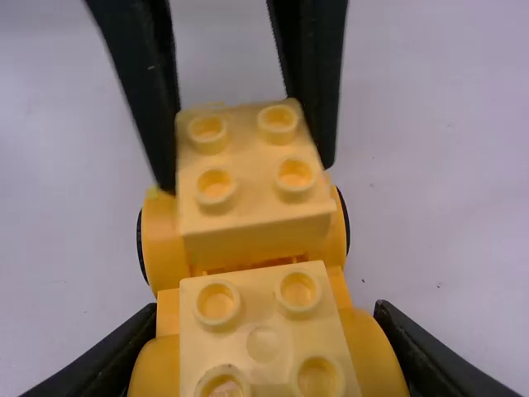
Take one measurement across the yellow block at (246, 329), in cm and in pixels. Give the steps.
Physical size ~ 3.3 cm
Edge pixels: (180, 330), (341, 328)
Size in the image = sqrt((341 - 180)**2 + (330 - 328)**2) = 161 px
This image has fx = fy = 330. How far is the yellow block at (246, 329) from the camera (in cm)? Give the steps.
Distance from the camera = focal length * physical size / size in the image = 330 * 3.3 / 161 = 6.8 cm
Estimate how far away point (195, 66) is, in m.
0.189
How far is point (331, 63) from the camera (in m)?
0.071
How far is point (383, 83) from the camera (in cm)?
17.7
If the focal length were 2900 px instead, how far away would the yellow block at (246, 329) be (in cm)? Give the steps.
Distance from the camera = focal length * physical size / size in the image = 2900 * 3.3 / 161 = 59.4 cm
